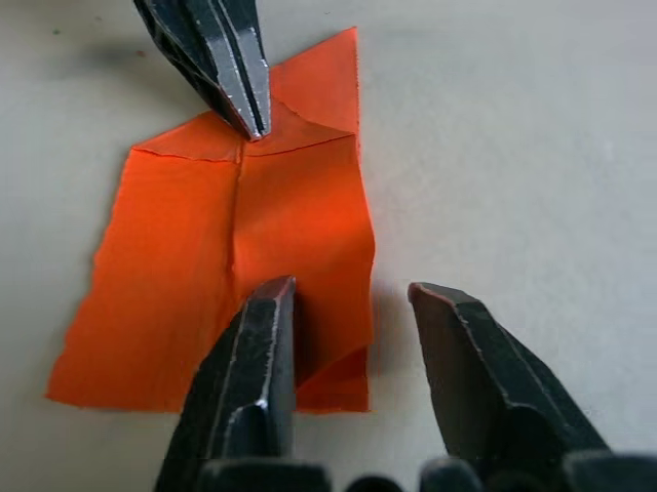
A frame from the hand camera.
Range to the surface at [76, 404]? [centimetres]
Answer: ~9 centimetres.
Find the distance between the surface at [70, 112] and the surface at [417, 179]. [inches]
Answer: ~5 inches.
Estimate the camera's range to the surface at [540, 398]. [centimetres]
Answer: ~6 centimetres.
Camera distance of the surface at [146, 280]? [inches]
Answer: ~4 inches.
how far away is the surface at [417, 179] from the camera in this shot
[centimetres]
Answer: ~13 centimetres.
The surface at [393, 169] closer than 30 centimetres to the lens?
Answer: Yes.
